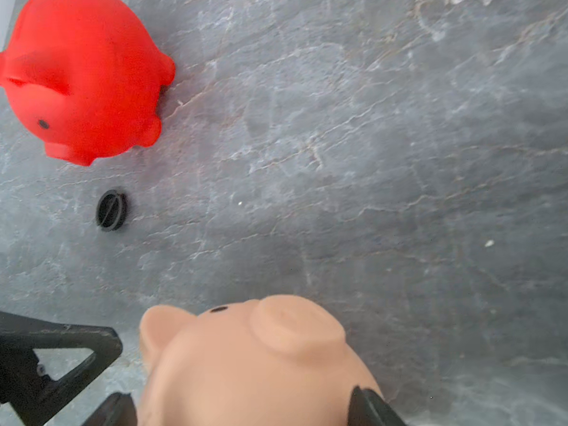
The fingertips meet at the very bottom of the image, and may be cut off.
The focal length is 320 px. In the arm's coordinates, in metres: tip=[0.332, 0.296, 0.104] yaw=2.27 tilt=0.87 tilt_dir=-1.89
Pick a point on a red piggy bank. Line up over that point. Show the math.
Red piggy bank: pixel (90, 71)
Going straight down, the gripper lands at: (243, 406)
Error right in the image ≈ -0.124 m
Error up in the image ≈ 0.165 m
Image right, in the arm's axes = (cos(yaw), sin(yaw)) = (cos(2.27), sin(2.27)) = (-0.644, 0.765)
Image up, in the arm's axes = (-sin(yaw), cos(yaw)) = (-0.765, -0.644)
Move = error right · image right + error up · image up = -0.124 · (-0.644, 0.765) + 0.165 · (-0.765, -0.644) = (-0.046, -0.201) m
Target = tip + move = (0.332, 0.296) + (-0.046, -0.201) = (0.286, 0.095) m
Length of the move = √((-0.046)² + (-0.201)²) = 0.206 m
Lined up already (within 0.02 m)? 0.206 ≥ 0.02, so no
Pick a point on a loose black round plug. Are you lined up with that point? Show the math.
Loose black round plug: pixel (111, 208)
Going straight down, the gripper lands at: (243, 406)
Error right in the image ≈ -0.187 m
Error up in the image ≈ 0.107 m
Image right, in the arm's axes = (cos(yaw), sin(yaw)) = (cos(2.27), sin(2.27)) = (-0.644, 0.765)
Image up, in the arm's axes = (-sin(yaw), cos(yaw)) = (-0.765, -0.644)
Move = error right · image right + error up · image up = -0.187 · (-0.644, 0.765) + 0.107 · (-0.765, -0.644) = (0.039, -0.212) m
Target = tip + move = (0.332, 0.296) + (0.039, -0.212) = (0.371, 0.084) m
Length of the move = √(0.039² + (-0.212)²) = 0.216 m
Lined up (within 0.02 m)? 0.216 ≥ 0.02, so no
